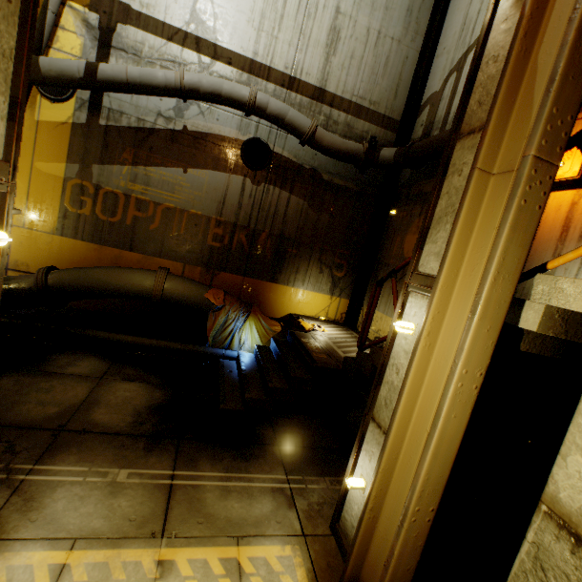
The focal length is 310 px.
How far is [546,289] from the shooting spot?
2.49m

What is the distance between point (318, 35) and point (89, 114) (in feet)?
19.9

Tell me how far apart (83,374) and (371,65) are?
10166 millimetres

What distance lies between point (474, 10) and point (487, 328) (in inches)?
351

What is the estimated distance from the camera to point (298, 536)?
3384 millimetres

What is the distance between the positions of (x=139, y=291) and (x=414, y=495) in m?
6.60

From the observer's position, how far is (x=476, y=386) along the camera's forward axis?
2208mm

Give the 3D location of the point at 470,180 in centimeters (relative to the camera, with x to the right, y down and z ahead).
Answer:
(141, -86, 239)

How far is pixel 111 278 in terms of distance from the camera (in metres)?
6.80

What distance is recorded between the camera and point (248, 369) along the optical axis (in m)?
6.20

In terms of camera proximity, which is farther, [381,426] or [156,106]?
[156,106]

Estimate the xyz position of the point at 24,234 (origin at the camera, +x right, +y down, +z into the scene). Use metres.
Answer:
(-6.36, -1.35, 7.30)

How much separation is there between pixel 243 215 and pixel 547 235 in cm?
652

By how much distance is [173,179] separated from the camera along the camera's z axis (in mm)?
7825

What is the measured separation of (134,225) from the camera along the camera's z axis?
7812mm

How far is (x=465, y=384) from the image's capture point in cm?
218

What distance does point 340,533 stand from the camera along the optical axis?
134 inches

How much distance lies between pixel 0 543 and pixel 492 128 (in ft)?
17.4

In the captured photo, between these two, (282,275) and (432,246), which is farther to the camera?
(282,275)

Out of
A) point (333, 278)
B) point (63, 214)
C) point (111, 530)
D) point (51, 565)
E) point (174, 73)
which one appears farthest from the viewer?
point (333, 278)

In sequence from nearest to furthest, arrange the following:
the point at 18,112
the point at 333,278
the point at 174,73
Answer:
the point at 18,112
the point at 174,73
the point at 333,278

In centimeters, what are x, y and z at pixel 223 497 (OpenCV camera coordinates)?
(-80, 247, 364)

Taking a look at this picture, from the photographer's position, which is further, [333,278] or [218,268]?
[333,278]
